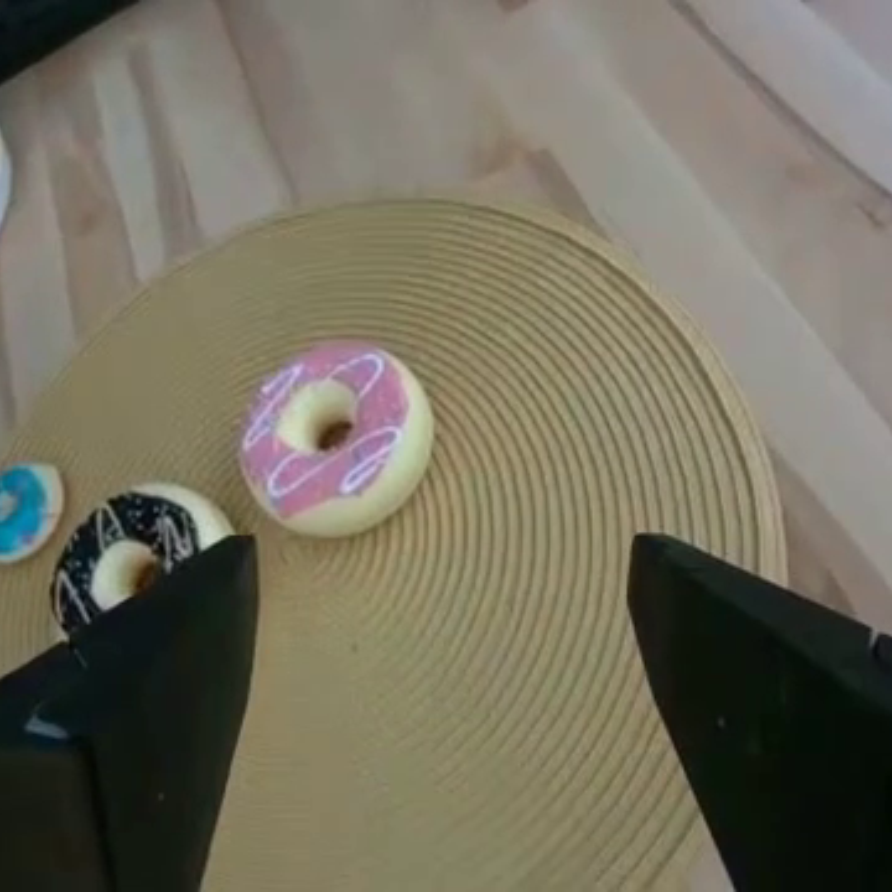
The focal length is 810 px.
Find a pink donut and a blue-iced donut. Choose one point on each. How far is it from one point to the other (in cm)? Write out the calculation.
Pink donut: pixel (335, 442), depth ≈ 34.2 cm
Blue-iced donut: pixel (18, 511), depth ≈ 37.8 cm
Offset in the image plane ≈ 15.5 cm
Depth offset = 37.8 - 34.2 = 3.6 cm
Distance = sqrt(offset in the image plane^2 + depth offset^2) = sqrt(15.5^2 + 3.6^2) = 15.9 cm
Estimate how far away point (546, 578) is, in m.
0.297
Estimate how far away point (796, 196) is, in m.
0.328
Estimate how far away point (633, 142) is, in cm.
36.7
